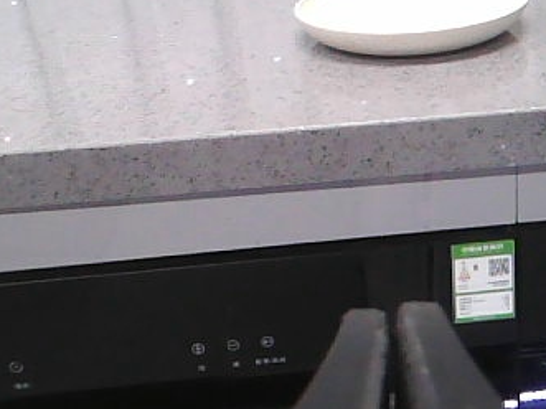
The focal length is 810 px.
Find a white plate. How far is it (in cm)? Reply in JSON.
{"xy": [401, 14], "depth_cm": 73.4}
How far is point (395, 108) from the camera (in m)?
0.535
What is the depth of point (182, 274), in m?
0.556
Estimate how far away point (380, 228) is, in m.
0.555
